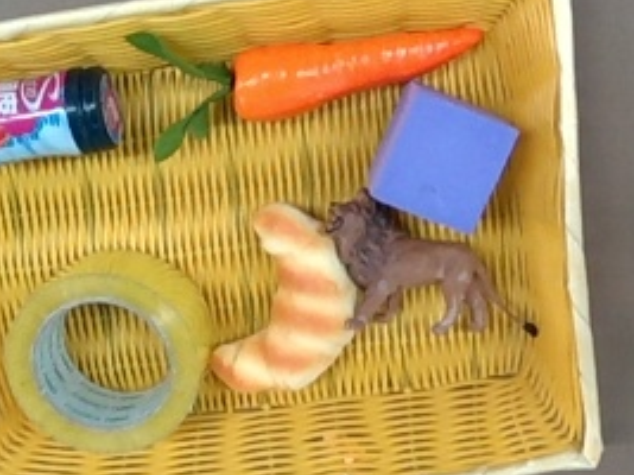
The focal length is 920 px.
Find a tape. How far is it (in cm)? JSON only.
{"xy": [91, 416], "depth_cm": 54.0}
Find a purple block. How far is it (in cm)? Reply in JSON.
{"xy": [445, 150], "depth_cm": 48.1}
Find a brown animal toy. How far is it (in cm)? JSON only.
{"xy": [390, 262], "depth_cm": 52.4}
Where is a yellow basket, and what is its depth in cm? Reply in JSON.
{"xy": [416, 412], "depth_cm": 55.9}
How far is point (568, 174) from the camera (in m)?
0.482
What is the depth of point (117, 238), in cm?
55.8
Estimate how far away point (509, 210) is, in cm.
53.7
